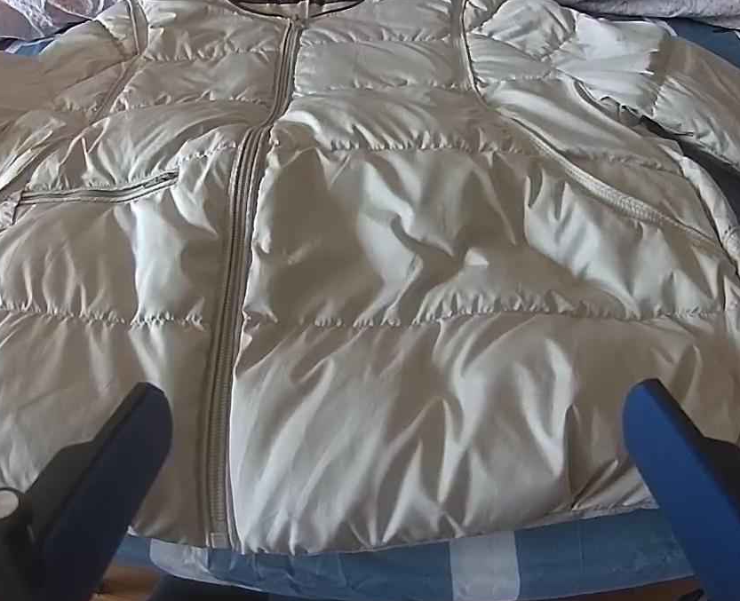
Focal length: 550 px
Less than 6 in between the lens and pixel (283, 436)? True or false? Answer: false
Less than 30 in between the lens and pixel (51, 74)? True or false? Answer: true
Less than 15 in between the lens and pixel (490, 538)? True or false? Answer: true
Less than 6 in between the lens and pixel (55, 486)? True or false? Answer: true
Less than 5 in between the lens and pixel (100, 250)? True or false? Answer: false
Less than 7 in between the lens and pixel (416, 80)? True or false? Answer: false
